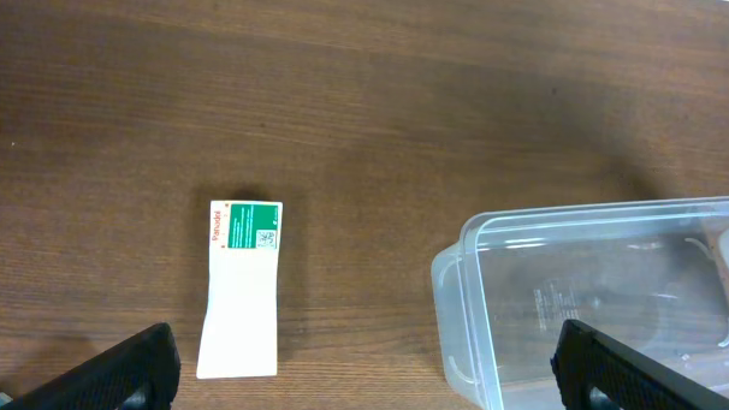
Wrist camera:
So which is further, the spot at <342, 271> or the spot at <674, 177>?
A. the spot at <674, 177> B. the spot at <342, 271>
A
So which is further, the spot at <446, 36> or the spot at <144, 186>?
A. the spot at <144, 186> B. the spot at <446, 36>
B
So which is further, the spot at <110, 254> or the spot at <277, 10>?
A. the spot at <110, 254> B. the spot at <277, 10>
B
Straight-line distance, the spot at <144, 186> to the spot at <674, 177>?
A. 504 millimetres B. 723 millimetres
A
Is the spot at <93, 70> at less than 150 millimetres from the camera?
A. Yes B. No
B
